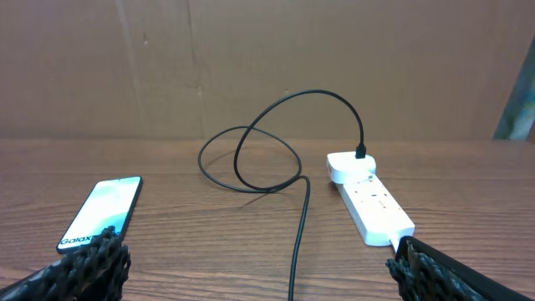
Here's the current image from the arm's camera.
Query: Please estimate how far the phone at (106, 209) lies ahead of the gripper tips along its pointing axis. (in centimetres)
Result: 25.0
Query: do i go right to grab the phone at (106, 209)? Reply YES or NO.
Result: NO.
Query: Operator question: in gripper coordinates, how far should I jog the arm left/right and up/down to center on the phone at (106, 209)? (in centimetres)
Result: 23.4 left; 17.4 down
